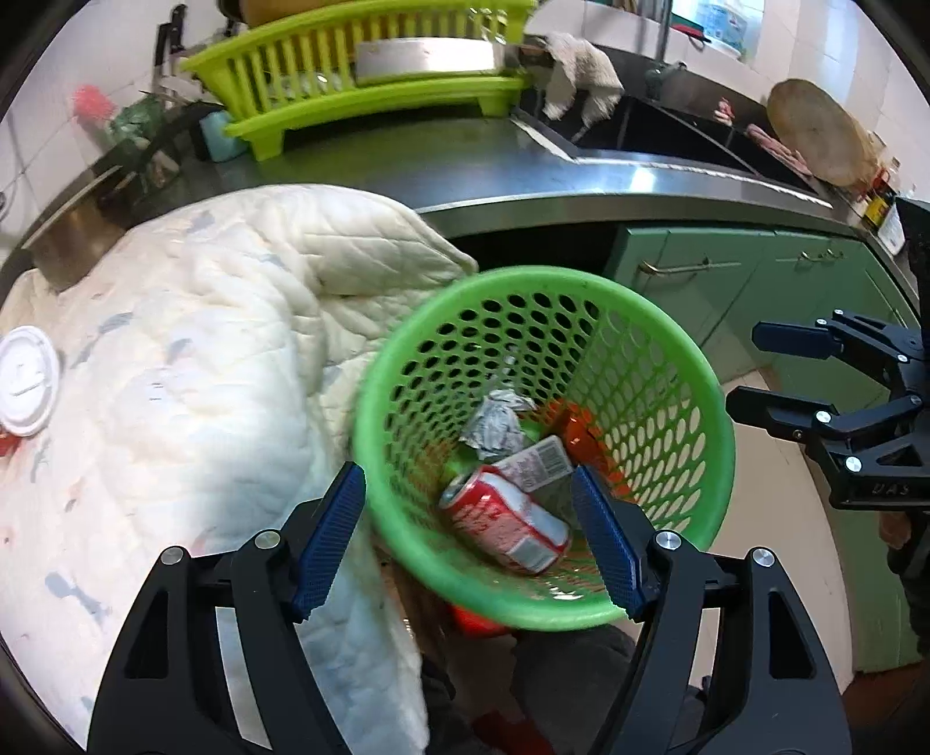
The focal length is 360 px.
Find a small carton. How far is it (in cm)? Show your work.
Position in the image: (537, 461)
Opposite edges: (524, 449), (543, 487)
Apparent size = √((543 - 524)² + (487 - 449)²) = 42 px
Physical size ≈ 4.1 cm
Distance from the camera = focal length × physical size / apparent size = 360 × 4.1 / 42 = 35.1 cm
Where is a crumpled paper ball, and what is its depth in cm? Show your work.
Position in the image: (494, 427)
Opposite edges: (479, 460), (522, 396)
Apparent size = √((522 - 479)² + (460 - 396)²) = 77 px
Physical size ≈ 8.6 cm
Distance from the camera = focal length × physical size / apparent size = 360 × 8.6 / 77 = 40.2 cm
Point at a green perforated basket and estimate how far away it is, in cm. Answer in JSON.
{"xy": [657, 324], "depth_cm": 26.9}
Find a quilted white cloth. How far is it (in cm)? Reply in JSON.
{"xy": [174, 348], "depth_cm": 16.2}
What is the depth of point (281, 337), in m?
0.190
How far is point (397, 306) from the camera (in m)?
0.329
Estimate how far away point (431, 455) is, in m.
0.356
